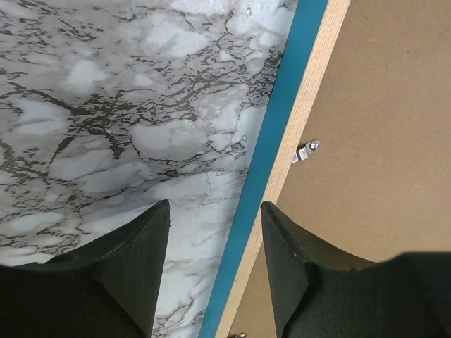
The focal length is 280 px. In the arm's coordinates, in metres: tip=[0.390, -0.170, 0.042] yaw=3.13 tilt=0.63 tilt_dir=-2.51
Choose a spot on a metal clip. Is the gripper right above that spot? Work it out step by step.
Metal clip: pixel (303, 153)
Where the gripper would land: (197, 187)
Error right in the image ≈ 0.082 m
Error up in the image ≈ 0.004 m
Image right, in the arm's axes = (cos(yaw), sin(yaw)) = (cos(3.13), sin(3.13)) = (-1.000, 0.012)
Image up, in the arm's axes = (-sin(yaw), cos(yaw)) = (-0.012, -1.000)
Move = error right × image right + error up × image up = 0.082 × (-1.000, 0.012) + 0.004 × (-0.012, -1.000) = (-0.082, -0.003) m
New position = tip + move = (0.390, -0.170) + (-0.082, -0.003) = (0.308, -0.173) m
Length of the move = √((-0.082)² + (-0.003)²) = 0.082 m
Lined up (within 0.02 m)? 0.082 ≥ 0.02, so no
